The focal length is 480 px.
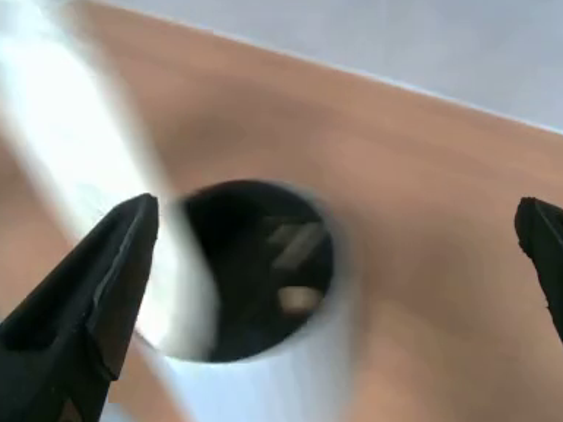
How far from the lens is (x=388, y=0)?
2.290 ft

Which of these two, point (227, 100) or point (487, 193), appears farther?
point (227, 100)

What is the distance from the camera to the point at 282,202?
35.4cm

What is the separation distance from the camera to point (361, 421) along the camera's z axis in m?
0.452

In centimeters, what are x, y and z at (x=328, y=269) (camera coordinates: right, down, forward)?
(3.1, 3.9, 31.6)

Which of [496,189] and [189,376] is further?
[496,189]

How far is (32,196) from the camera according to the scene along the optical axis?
741mm

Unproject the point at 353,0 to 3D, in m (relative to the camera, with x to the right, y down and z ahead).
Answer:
(0.111, -0.324, 0.735)

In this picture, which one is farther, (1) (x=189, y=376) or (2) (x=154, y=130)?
(2) (x=154, y=130)

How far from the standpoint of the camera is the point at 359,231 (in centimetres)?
61.0

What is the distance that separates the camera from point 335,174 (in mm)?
688

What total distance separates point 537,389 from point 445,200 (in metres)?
0.260

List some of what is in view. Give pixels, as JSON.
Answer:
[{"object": "holder", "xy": [262, 354]}, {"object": "blurred knife", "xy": [59, 120]}]

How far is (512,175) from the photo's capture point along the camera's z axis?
637mm

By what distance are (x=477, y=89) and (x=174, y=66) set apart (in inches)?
22.53

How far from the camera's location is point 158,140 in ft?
2.611

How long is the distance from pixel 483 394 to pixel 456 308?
9.7 cm

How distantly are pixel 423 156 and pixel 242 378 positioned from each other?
0.503m
